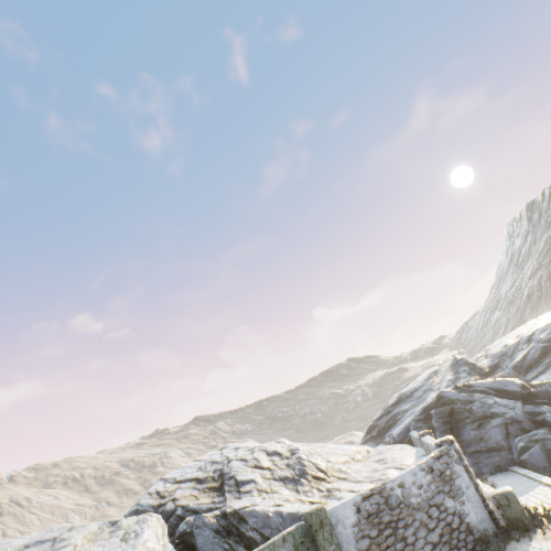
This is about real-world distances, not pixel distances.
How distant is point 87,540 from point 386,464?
46.3 ft

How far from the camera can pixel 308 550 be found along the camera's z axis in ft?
31.0

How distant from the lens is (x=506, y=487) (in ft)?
39.0

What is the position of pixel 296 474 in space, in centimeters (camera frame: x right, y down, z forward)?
(110, 1018, 1756)

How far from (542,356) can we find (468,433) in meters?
11.7

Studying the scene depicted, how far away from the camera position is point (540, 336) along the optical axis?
28.4 metres

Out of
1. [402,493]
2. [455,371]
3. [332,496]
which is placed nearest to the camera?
[402,493]

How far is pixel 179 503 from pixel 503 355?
95.0 feet

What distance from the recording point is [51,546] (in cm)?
1197

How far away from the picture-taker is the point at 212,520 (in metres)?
12.2

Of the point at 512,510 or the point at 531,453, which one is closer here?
the point at 512,510

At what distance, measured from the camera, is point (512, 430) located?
18.7 metres

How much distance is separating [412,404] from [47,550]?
2551cm

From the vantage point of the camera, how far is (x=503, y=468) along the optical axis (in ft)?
59.7

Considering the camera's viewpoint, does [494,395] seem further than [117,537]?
Yes

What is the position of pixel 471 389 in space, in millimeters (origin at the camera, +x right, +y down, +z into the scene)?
(12499, 7398, 22275)

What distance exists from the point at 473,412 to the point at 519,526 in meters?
9.99

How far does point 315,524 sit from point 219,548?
149 inches

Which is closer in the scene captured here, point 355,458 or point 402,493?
point 402,493

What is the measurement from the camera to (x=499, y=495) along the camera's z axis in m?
11.6

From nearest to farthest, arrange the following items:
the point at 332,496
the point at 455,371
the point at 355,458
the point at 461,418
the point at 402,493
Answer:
1. the point at 402,493
2. the point at 332,496
3. the point at 461,418
4. the point at 355,458
5. the point at 455,371

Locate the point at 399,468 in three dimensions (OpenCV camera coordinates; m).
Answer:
(6.13, 9.64, 17.11)

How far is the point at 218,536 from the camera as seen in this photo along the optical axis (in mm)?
11625
